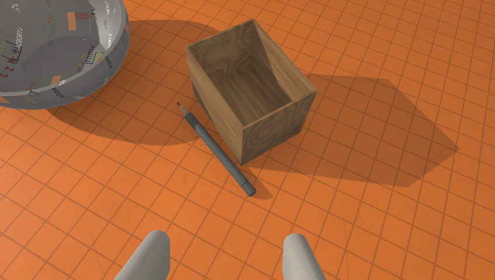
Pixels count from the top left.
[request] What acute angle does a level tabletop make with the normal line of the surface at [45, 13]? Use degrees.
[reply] 39°
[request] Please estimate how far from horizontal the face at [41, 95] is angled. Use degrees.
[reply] 88°
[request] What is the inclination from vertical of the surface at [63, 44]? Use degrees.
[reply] 90°
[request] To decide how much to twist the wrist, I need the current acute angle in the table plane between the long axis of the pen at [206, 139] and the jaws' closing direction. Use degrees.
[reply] 50°
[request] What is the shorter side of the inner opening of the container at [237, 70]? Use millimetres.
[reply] 58 mm
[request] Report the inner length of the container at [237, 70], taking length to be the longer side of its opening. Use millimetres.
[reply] 79 mm
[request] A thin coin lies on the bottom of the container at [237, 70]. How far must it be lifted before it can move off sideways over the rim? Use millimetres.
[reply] 59 mm
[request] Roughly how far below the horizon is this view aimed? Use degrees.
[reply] 63°
